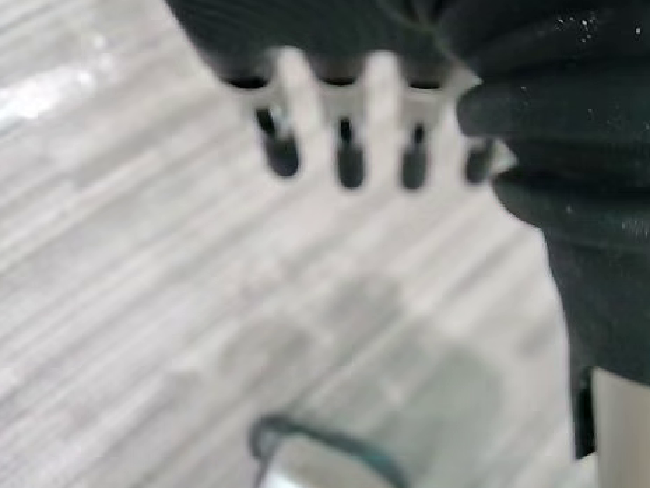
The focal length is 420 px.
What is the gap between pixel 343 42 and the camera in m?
0.10

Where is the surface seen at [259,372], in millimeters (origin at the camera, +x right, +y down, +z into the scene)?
(-76, 154, 506)

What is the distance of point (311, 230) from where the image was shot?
1.856ft

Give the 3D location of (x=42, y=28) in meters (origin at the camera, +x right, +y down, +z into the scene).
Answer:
(-0.389, -0.297, 0.652)

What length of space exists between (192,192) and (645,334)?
1.847 ft

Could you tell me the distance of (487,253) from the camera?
0.57 metres

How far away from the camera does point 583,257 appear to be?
67mm

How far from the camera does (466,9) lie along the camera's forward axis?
0.06 m

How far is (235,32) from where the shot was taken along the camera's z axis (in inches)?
4.10

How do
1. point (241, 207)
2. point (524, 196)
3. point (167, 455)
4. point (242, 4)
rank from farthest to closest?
point (241, 207) → point (167, 455) → point (242, 4) → point (524, 196)

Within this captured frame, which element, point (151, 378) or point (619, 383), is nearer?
point (619, 383)

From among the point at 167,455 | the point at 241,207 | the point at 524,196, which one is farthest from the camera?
the point at 241,207

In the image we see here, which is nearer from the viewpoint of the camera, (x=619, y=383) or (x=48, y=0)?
(x=619, y=383)

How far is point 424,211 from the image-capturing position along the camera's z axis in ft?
1.91

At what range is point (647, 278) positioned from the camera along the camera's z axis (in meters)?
0.06

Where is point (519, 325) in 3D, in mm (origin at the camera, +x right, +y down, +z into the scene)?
(258, 108, 536)

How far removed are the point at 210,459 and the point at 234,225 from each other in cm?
27.7

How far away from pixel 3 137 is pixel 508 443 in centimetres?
74.0

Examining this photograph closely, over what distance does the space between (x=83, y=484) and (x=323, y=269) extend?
1.144 feet

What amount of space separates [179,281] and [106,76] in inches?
12.32

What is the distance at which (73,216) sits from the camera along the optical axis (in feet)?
1.84

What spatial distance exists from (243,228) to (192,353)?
0.541 feet
